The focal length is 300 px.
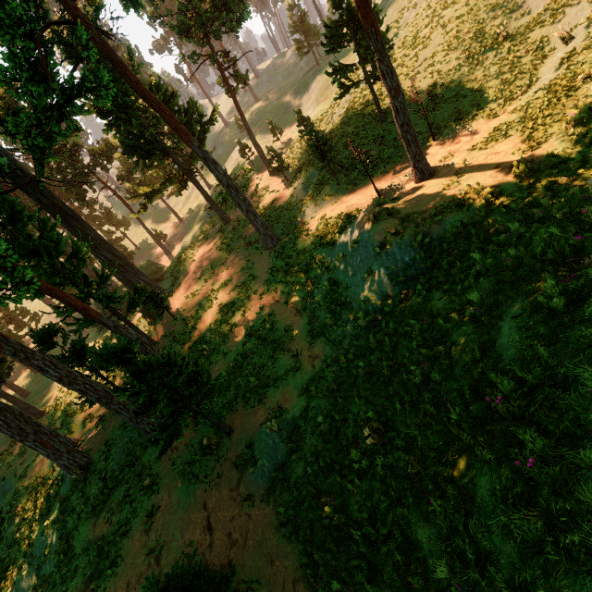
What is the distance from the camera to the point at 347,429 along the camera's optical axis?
8758 mm

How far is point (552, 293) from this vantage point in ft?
13.6

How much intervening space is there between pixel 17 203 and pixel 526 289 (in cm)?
2197

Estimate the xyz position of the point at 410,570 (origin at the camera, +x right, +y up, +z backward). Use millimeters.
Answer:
(2005, -4814, -5195)

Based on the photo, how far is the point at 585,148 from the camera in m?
8.64

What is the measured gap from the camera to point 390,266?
35.6 ft

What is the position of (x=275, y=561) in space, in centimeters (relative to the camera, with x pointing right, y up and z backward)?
(-60, -768, -858)

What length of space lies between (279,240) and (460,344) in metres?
18.4

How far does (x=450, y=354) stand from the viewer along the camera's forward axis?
600 centimetres

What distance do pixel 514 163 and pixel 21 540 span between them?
28.3 m

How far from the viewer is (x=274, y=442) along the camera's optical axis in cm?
1044

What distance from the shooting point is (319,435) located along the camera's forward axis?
32.8 ft

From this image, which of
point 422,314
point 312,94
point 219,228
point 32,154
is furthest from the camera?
point 312,94

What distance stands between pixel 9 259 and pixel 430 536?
45.2 ft

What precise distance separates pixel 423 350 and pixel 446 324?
81 centimetres

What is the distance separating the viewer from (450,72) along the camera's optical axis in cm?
1820

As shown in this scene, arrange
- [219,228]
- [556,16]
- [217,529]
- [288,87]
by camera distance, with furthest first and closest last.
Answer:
[288,87], [219,228], [556,16], [217,529]

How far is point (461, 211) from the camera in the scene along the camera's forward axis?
1039 centimetres

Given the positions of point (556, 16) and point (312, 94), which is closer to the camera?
point (556, 16)

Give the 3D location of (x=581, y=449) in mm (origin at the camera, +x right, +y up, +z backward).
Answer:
(2726, -1463, -2828)

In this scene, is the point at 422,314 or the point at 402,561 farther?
the point at 422,314

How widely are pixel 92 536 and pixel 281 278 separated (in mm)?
14718

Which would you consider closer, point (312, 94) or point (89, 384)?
point (89, 384)
